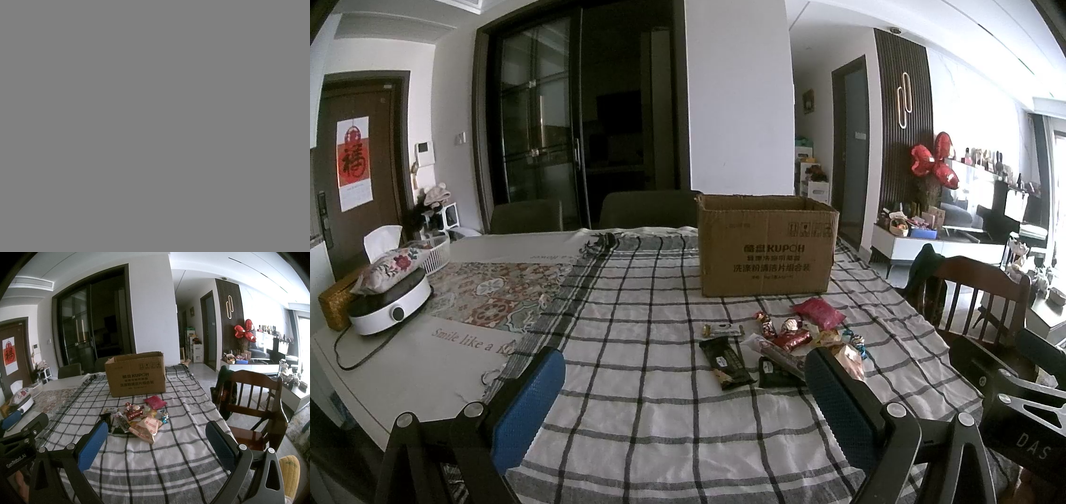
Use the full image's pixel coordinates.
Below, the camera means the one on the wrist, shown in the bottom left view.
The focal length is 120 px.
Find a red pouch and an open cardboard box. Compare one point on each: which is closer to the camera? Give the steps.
Red pouch: at (155, 402), depth: about 39.8 cm
Open cardboard box: at (136, 374), depth: about 44.2 cm
Comparison: 39.8 < 44.2
Closer to the camera: red pouch
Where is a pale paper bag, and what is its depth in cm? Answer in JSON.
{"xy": [146, 426], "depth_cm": 27.1}
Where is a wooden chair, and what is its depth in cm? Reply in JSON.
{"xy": [258, 405], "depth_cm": 42.3}
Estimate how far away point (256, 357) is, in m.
2.14
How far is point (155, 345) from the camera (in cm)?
154.0
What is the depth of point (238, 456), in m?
0.05
